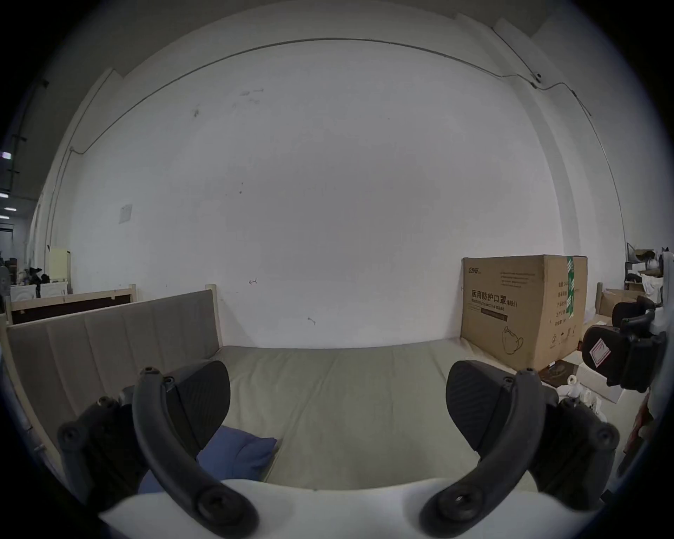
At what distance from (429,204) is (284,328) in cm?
112.5

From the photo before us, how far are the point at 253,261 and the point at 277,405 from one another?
785 mm

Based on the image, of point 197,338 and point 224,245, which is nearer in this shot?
point 197,338

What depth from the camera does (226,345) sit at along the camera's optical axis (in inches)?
42.76

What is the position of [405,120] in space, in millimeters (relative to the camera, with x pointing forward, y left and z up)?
(1061, -463, 1023)

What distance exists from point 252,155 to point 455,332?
1721 mm

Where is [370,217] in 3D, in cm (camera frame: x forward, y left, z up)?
(108.1, -18.7, 29.5)

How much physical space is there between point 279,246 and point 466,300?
1.163 meters

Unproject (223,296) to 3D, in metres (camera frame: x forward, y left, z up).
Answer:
(1.086, 0.694, -0.158)

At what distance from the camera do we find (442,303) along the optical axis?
108.7 cm

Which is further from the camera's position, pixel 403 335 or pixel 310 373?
pixel 403 335

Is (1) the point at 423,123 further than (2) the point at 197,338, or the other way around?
(1) the point at 423,123

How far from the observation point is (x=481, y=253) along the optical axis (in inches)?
42.26

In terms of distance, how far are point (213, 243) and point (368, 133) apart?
3.922 feet

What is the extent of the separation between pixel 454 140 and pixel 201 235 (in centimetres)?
183.0

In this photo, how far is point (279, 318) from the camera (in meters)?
1.088

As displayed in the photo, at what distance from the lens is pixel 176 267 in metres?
1.083

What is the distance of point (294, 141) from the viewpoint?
3.528ft

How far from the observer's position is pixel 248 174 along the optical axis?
3.541ft

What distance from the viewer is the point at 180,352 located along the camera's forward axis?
2.210 ft

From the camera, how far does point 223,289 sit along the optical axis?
108.6 centimetres
